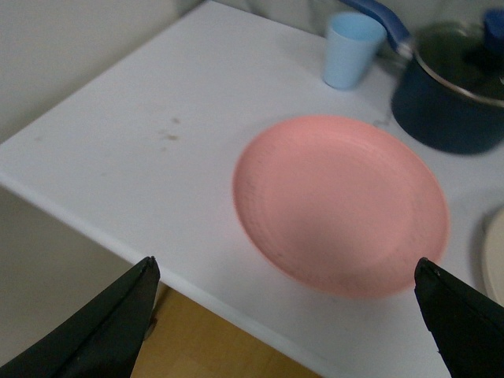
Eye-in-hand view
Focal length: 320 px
Operator: Would the blue cup survive a crop that discards everything to the left of the gripper?
Options: yes | no
Robot: yes
Operator: Is it false that the blue cup sits right of the photo's centre?
Options: no | yes
Robot: no
